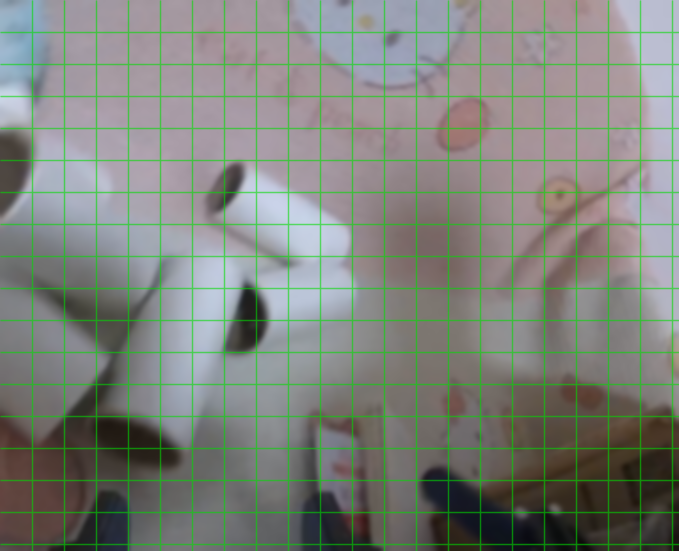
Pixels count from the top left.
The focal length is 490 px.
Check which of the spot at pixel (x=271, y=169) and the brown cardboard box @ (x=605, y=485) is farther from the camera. the spot at pixel (x=271, y=169)
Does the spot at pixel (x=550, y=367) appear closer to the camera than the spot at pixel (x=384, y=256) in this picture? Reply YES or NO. NO
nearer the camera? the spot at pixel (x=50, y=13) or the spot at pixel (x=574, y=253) the spot at pixel (x=50, y=13)
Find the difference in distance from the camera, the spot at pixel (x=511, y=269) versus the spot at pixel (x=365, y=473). 36.5 cm
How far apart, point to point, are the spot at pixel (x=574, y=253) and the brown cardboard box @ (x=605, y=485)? 40.2 cm
